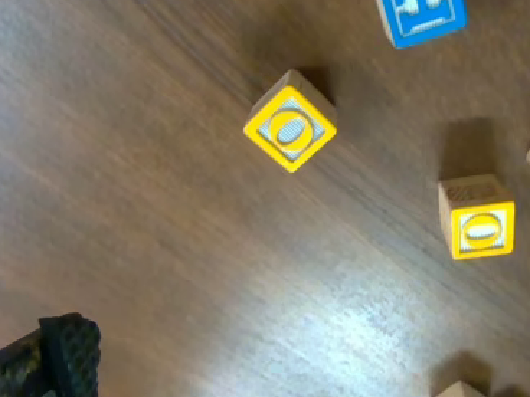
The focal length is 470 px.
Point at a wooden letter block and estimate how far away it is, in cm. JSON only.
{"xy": [291, 128], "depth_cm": 20.6}
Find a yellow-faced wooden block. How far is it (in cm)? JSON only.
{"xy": [477, 200], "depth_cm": 22.7}
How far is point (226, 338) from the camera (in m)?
0.301
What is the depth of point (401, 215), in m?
0.260
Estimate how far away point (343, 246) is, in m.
0.270
